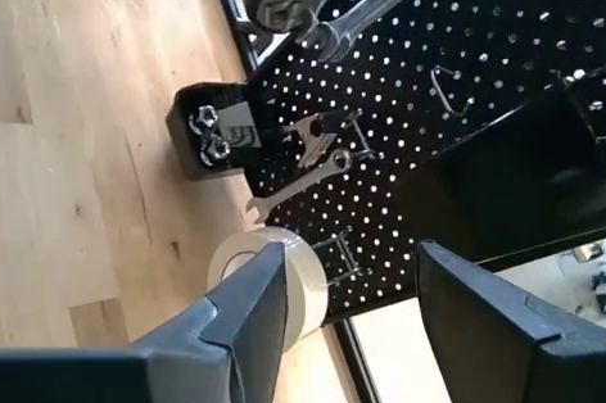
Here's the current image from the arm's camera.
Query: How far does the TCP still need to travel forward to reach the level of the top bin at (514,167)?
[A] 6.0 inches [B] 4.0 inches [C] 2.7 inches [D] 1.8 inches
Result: A
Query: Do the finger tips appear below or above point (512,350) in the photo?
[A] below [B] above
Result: B
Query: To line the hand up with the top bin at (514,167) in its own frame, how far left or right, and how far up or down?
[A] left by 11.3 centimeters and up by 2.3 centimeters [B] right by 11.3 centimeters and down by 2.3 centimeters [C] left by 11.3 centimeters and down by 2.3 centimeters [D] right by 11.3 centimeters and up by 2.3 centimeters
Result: B
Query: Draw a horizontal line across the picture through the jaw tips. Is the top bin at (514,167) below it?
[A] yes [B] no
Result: B
